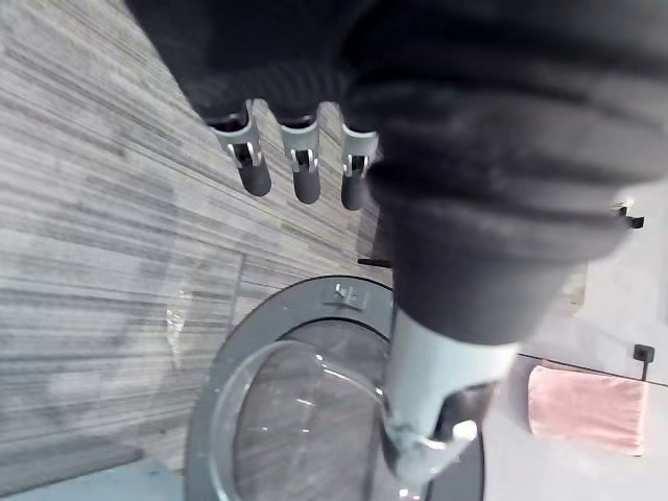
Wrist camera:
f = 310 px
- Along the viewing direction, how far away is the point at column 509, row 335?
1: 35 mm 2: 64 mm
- 2: 64 mm
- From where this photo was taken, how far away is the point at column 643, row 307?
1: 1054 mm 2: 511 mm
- 1: 1054 mm
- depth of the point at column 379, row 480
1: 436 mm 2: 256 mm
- 2: 256 mm
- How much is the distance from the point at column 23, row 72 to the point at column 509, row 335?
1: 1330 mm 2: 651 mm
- 2: 651 mm
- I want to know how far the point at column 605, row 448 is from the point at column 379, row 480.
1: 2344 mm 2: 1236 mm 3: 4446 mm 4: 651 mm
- 2: 1236 mm
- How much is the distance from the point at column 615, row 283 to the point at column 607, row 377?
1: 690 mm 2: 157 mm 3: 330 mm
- 3: 330 mm
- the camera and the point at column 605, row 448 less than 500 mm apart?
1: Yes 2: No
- 2: No
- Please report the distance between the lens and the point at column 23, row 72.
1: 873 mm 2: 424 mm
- 2: 424 mm
